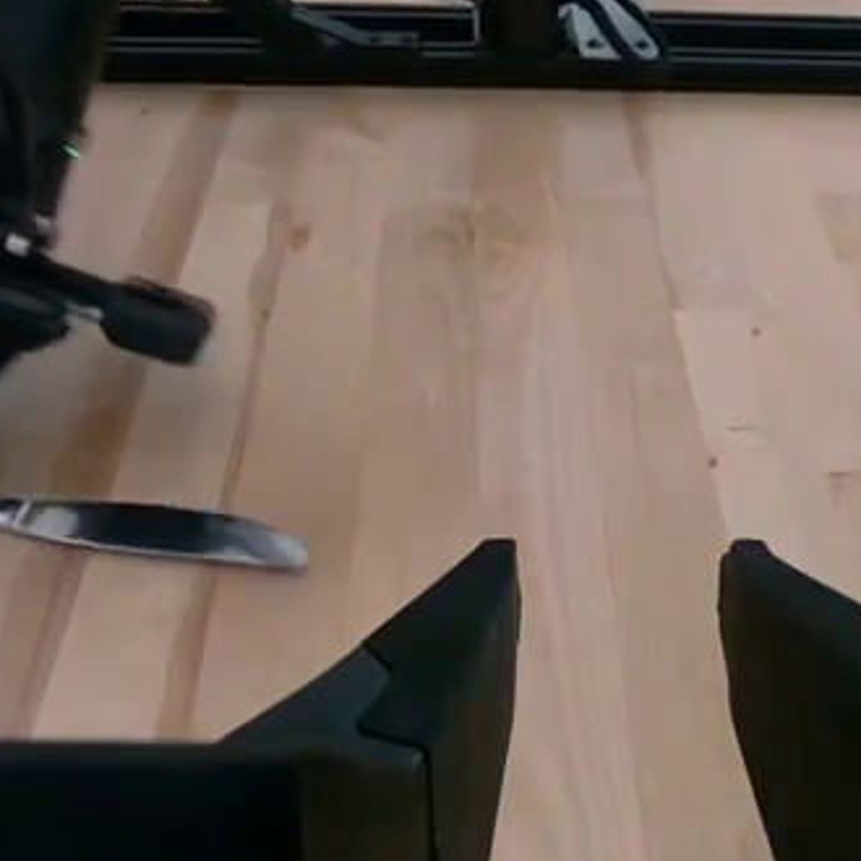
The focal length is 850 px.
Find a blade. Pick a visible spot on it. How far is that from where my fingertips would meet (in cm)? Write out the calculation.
Where the fingertips would meet: pixel (626, 569), depth ~ 10.9 cm
Blade: pixel (110, 525), depth ~ 30.7 cm
Ahead = object depth - fingertip depth = 30.7 - 10.9 = 19.8 cm
Right of the fingertips ~ -16.9 cm
Down from the fingertips ~ 1.8 cm
Distance = sqrt(ahead**2 + right**2 + down**2) = sqrt(19.8**2 + (-16.9)**2 + 1.8**2) = 26.1 cm
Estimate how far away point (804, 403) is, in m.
0.372
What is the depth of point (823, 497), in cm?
33.7
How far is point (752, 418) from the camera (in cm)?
36.3
